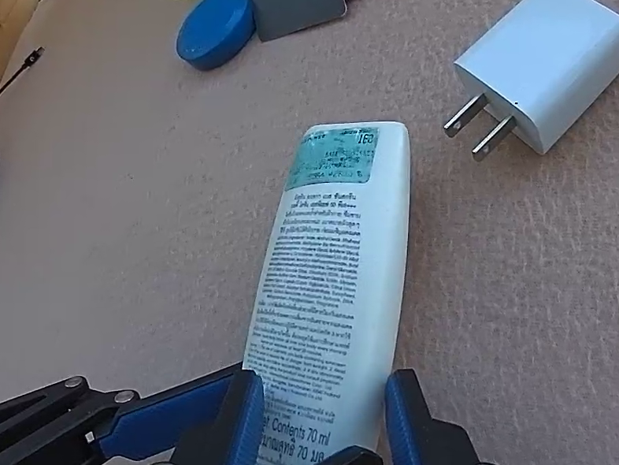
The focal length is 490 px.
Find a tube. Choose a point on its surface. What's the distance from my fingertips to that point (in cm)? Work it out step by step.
Where the fingertips would meet: at (326, 392), depth ≈ 12.9 cm
Tube: at (321, 339), depth ≈ 12.4 cm
Forward = object depth - fingertip depth = 12.4 - 12.9 = -0.5 cm
Right of the fingertips ≈ -0.1 cm
Down from the fingertips ≈ -1.6 cm
Distance = √(forward² + right² + down²) = √((-0.5)² + (-0.1)² + (-1.6)²) = 1.7 cm
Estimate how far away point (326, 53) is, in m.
0.19
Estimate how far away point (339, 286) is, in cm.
12.5
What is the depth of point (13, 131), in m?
0.40
